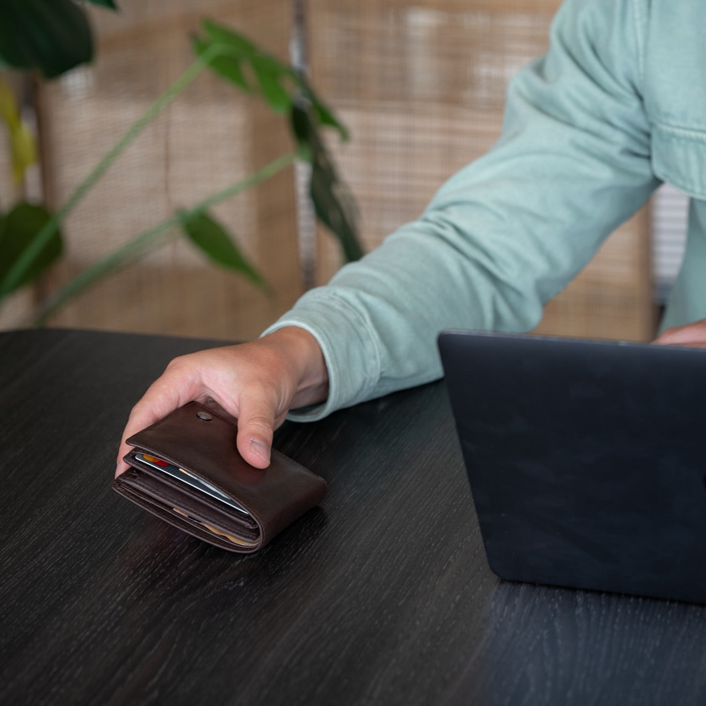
<question>The brown leather wallet, length end to end?</question>
<answer>Approximately 9.7 centimeters.</answer>
<question>Find the distance between the credit card @ (188, 479) and the camera.</question>
<answer>It's about 76.3 centimeters away.</answer>
<question>Is the green plant leaf @ (327, 186) nearer to the camera than the brown leather wallet, or the other way round?</question>
<answer>The brown leather wallet is nearer.</answer>
<question>I'm wondering how far the credit card @ (188, 479) is from the brown leather wallet @ (214, 480).</question>
<answer>It comes to 1.8 centimeters.</answer>
